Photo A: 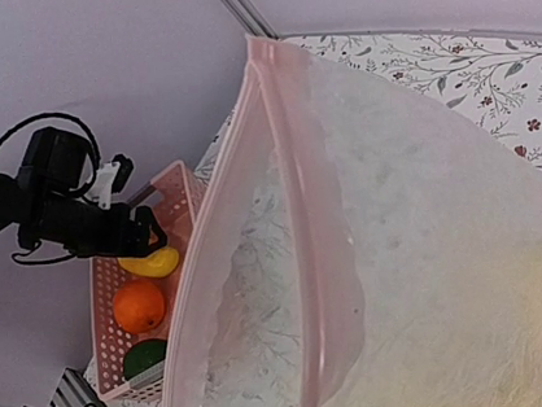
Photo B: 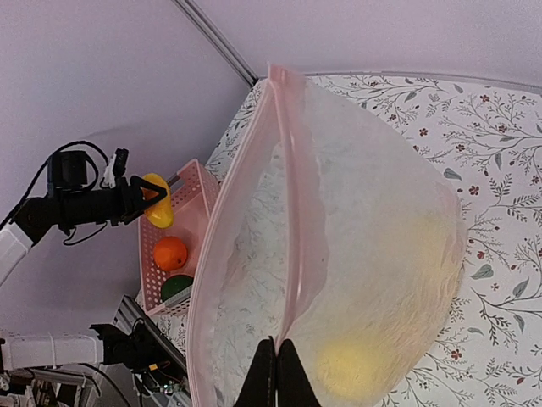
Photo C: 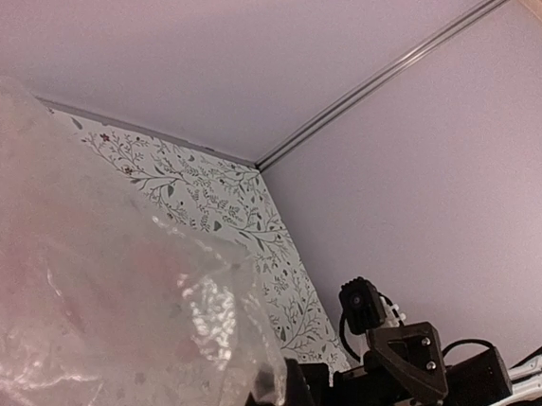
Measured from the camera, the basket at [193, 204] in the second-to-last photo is 0.679m away.
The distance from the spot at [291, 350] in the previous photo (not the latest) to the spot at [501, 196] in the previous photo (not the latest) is 0.420m.
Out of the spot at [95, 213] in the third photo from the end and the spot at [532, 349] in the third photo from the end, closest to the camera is the spot at [532, 349] in the third photo from the end.
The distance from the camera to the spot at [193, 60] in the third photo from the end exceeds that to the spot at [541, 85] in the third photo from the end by 0.312m.
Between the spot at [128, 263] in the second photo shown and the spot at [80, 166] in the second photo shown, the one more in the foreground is the spot at [80, 166] in the second photo shown.
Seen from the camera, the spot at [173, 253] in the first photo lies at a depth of 0.615m.
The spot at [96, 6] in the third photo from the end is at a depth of 0.612m.
